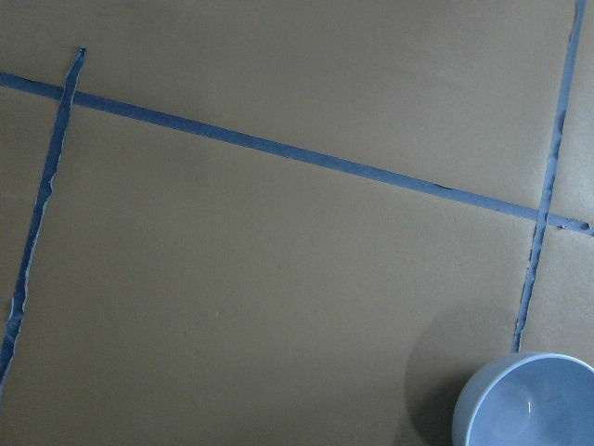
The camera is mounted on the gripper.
**Question:** Roughly how far is pixel (x=569, y=333) from pixel (x=458, y=189) in the actual scene? Tell me briefly.
**Answer:** Estimated: 7 in.

**Question:** Roughly how far is pixel (x=210, y=163) from pixel (x=227, y=92) in the actual scene? Tell me briefly.
**Answer:** Estimated: 2 in.

**Question:** Roughly how far is pixel (x=81, y=353) from pixel (x=165, y=213) in the actual scene? Tell me briefly.
**Answer:** Estimated: 5 in.

**Question:** What depth would a depth sensor at the camera report for pixel (x=165, y=213)? Tell me briefly.
**Answer:** Its depth is about 13 in.

**Question:** Less than 30 in between the lens and pixel (x=569, y=333)?
**Answer:** yes

**Question:** I'm checking: pixel (x=291, y=362) further than 7 in from the camera?
**Answer:** yes

